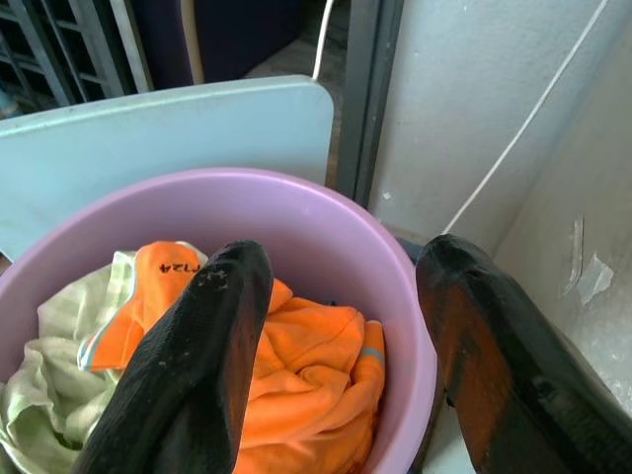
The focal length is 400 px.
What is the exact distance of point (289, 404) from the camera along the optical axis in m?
0.24

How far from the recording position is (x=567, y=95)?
682mm

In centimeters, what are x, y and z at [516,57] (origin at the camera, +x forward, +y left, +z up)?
(67.8, -33.1, 30.6)

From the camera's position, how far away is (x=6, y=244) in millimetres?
375

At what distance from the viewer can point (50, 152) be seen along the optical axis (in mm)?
347

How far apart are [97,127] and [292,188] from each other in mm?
181

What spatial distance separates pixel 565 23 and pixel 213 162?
1.917 ft

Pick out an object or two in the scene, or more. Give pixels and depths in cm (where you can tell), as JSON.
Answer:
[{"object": "white cable", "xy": [526, 123]}, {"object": "pale green striped cloth", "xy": [49, 375], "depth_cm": 26.8}, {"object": "grey wall", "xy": [464, 89], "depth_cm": 74.7}, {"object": "crumpled bright orange garment", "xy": [307, 375], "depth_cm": 26.7}, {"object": "pale blue flat panel", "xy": [169, 133], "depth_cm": 38.0}, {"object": "round lilac plastic tub", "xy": [297, 211], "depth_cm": 38.2}]

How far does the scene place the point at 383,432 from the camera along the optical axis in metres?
0.26

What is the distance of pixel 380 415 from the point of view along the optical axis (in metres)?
0.29

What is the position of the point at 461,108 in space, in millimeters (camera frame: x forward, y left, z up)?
(772, -270, 250)

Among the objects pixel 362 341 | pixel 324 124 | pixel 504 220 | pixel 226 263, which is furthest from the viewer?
pixel 504 220

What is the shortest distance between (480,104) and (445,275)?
76.8 cm

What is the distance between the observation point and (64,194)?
1.213ft

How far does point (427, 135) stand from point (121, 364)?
739 millimetres

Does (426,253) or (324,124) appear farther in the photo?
(324,124)

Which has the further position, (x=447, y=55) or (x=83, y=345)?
(x=447, y=55)

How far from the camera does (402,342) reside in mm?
301
